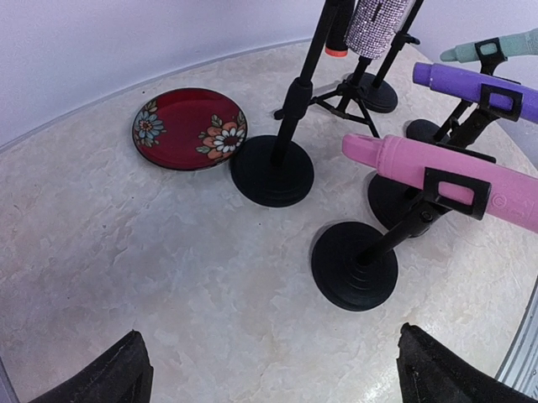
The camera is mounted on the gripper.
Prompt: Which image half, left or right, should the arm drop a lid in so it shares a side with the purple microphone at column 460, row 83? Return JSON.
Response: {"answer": "right"}

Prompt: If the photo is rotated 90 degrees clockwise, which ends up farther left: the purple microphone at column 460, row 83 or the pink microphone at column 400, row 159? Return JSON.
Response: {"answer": "the pink microphone"}

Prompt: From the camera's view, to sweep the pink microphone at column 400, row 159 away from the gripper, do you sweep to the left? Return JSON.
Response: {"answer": "no"}

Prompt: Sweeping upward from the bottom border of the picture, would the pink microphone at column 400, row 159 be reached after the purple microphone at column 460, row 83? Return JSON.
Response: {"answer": "no"}

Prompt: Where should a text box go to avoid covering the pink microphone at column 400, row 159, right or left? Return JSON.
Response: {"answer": "left"}

